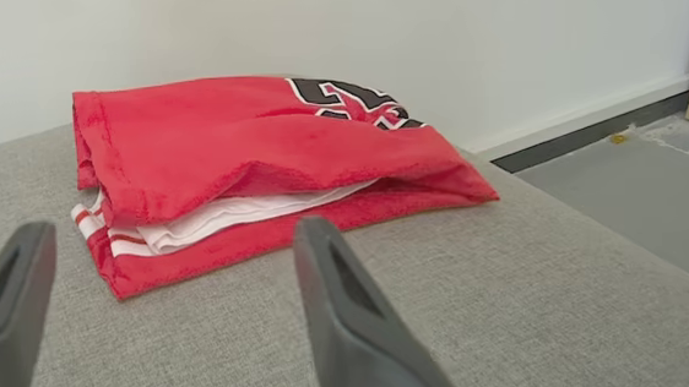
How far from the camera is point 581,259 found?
297 mm

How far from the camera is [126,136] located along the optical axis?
33.9 cm

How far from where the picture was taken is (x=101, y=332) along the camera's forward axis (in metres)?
0.235

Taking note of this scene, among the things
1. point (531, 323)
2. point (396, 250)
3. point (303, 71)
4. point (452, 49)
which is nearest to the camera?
point (531, 323)

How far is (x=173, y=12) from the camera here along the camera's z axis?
0.595 metres

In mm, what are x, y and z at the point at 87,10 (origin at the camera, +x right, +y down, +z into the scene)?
(-244, -179, 547)

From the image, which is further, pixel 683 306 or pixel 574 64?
pixel 574 64

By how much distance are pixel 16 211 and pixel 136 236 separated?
100mm

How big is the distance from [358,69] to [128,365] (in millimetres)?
575

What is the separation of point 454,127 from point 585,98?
23.2 cm

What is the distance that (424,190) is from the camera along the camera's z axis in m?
0.327

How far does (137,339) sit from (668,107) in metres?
1.041

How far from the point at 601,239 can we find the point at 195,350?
0.641 feet

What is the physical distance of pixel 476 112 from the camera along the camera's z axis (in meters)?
0.877

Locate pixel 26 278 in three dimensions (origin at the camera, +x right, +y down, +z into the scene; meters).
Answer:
(-0.048, 0.013, 0.083)

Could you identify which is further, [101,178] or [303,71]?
[303,71]

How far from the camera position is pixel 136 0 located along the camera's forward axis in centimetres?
57.0

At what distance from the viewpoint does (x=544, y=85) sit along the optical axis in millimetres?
924

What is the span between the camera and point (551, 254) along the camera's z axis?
0.300 meters

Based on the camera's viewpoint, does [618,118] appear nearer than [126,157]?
No

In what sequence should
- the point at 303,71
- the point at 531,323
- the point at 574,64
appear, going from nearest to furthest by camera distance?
1. the point at 531,323
2. the point at 303,71
3. the point at 574,64

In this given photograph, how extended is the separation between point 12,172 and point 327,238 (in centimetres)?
32.6

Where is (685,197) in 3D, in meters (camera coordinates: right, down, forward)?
(0.432, 0.008, 0.896)
